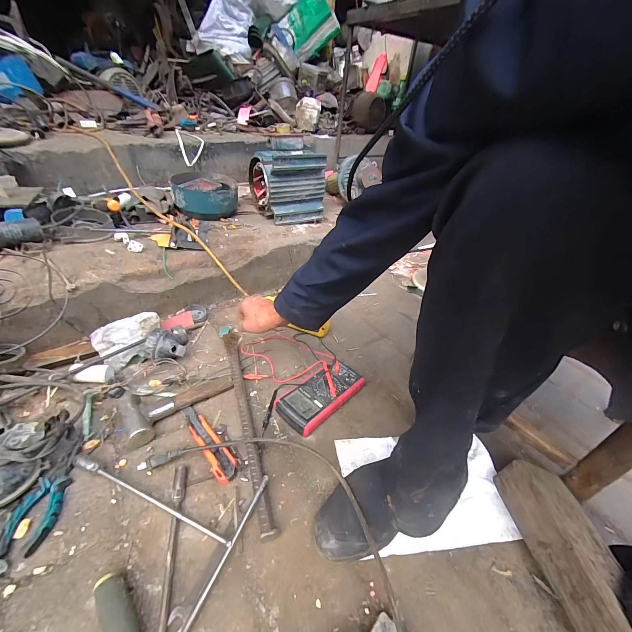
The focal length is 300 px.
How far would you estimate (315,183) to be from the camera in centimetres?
99.0

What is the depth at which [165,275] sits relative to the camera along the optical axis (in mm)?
749

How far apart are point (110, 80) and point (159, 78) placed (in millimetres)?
825

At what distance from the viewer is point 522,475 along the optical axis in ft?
1.482

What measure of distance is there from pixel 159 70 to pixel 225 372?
8.071 feet

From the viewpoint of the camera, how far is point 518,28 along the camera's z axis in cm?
13.8

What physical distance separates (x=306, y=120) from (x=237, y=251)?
100.5cm

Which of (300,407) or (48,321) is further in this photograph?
(48,321)

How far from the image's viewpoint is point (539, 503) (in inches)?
16.49

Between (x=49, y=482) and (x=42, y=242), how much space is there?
0.540 m

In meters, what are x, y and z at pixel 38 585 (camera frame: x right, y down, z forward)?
(-0.335, 0.325, 0.365)

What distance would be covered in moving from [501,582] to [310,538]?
0.268 metres

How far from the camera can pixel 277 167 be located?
882mm

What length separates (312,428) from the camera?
0.555 metres

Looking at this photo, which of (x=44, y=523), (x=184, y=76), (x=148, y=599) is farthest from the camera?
(x=184, y=76)

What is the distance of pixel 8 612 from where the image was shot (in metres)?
0.345

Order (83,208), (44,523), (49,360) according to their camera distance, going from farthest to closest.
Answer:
(83,208), (49,360), (44,523)

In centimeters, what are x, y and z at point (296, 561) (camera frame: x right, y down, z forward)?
(-2.6, 33.0, 40.6)

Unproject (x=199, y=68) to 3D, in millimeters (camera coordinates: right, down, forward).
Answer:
(-583, -1246, 1520)

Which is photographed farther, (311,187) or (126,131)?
(126,131)

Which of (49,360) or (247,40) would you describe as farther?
(247,40)

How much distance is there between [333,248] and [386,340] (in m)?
0.483

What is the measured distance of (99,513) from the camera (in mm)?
432
